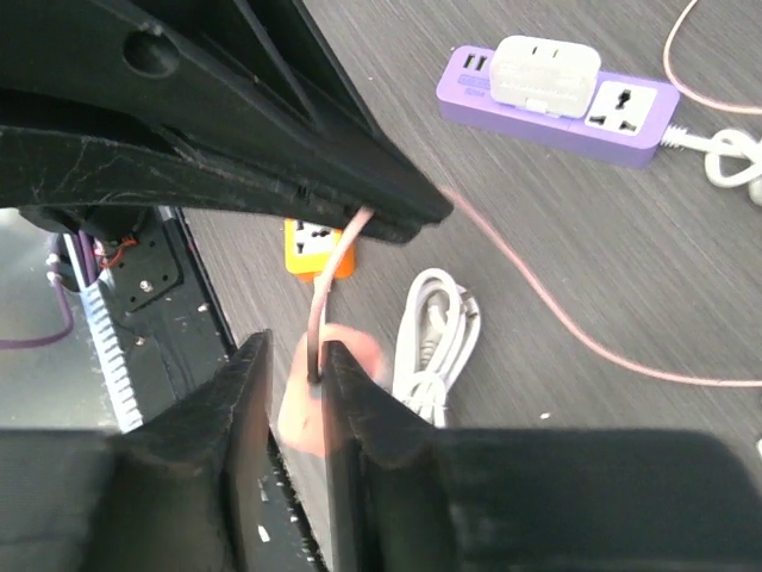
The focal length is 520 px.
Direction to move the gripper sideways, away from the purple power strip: left.
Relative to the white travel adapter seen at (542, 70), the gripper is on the left.
